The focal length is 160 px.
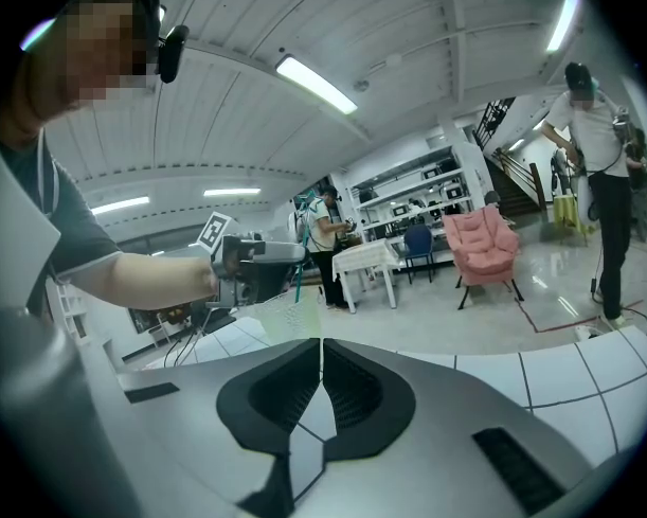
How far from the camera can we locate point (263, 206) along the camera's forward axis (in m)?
5.129

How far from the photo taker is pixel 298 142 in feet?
8.533

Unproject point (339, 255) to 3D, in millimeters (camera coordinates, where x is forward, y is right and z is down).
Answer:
(1849, 183, -36)

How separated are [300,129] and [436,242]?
11.089ft

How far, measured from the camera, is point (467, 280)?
114.8 cm

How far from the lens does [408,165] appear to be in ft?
7.741

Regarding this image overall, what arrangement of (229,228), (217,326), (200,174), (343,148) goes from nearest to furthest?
1. (229,228)
2. (217,326)
3. (200,174)
4. (343,148)

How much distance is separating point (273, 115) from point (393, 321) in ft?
9.975

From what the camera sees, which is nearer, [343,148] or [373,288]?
[373,288]

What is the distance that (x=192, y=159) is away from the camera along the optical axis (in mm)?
1936

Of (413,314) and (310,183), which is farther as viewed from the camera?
(310,183)

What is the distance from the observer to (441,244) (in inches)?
112.15

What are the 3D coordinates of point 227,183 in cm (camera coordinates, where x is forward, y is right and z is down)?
(315.2, -218.7, -170.5)

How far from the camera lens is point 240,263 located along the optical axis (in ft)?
0.736

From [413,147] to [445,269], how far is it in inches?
300.85

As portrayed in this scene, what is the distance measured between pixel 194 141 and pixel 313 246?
2.330 meters

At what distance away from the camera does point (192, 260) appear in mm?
236
